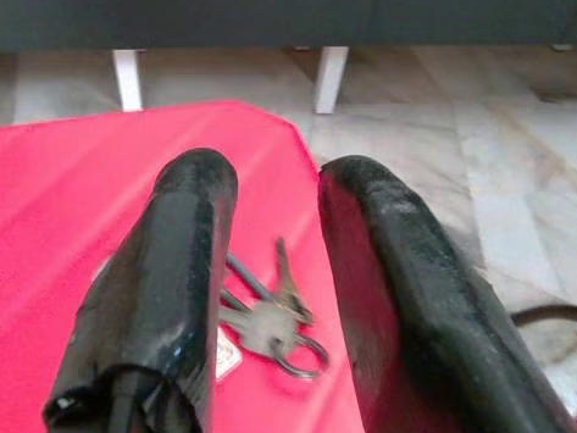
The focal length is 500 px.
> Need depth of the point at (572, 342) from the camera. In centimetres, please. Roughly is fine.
80 cm
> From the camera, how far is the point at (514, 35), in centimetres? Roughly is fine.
90 cm
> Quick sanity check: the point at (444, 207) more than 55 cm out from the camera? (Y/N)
Y
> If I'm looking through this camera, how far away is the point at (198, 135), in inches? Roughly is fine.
14 in
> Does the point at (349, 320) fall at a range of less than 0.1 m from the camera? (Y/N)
Y
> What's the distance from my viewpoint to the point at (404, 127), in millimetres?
1055 mm
